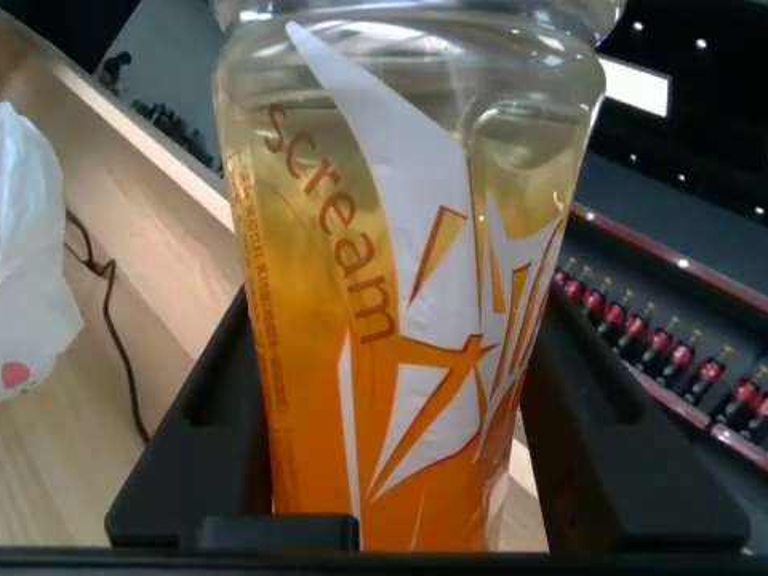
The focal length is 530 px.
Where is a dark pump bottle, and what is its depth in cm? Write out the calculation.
Pixel: (685, 351)
Edge pixels: (665, 384), (697, 330)
Size in the image = sqrt((697 - 665)**2 + (384 - 330)**2) = 63 px
True size ~ 18.6 cm
Distance = focal length * true size / size in the image = 530 * 18.6 / 63 = 156.5 cm
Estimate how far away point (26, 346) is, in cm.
30.1
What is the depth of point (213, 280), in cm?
53.8
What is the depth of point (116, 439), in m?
0.34
